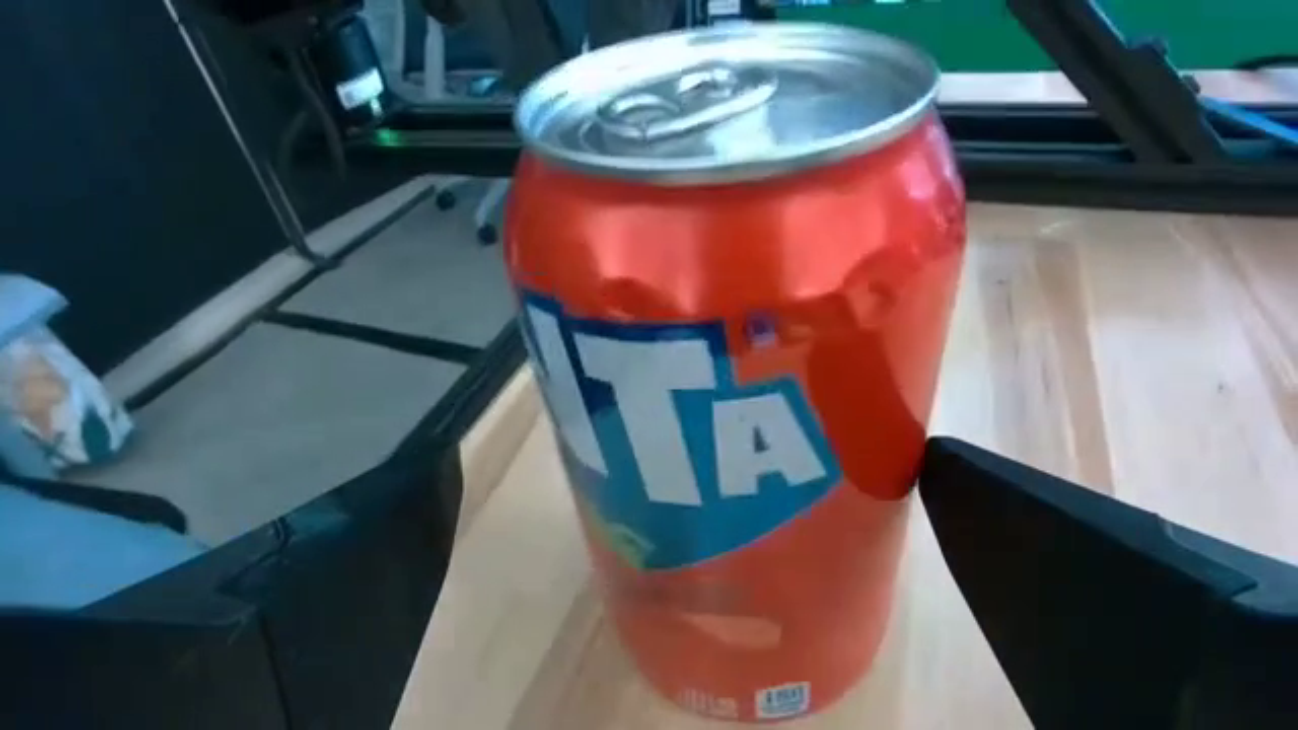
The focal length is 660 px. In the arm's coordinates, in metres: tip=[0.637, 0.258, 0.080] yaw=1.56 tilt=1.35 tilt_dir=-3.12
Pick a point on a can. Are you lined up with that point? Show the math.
Can: at (741, 345)
Spot straight below the gripper: (708, 467)
Gap right in the picture ≈ 0.005 m
Gap up in the picture ≈ -0.014 m (measured parallel to the ground, though from here the point appears above the landing spot)
Picture right, in the arm's axes = (cos(yaw), sin(yaw)) = (cos(1.56), sin(1.56)) = (0.011, 1.000)
Picture up, in the arm's axes = (-sin(yaw), cos(yaw)) = (-1.000, 0.011)
Move = gap right × picture right + gap up × picture up = 0.005 × (0.011, 1.000) + (-0.014) × (-1.000, 0.011) = (0.014, 0.005) m
New position = tip + move = (0.637, 0.258) + (0.014, 0.005) = (0.651, 0.263) m
Distance to move = √(0.014² + 0.005²) = 0.015 m
Lined up (within 0.02 m)? 0.015 < 0.02, so yes
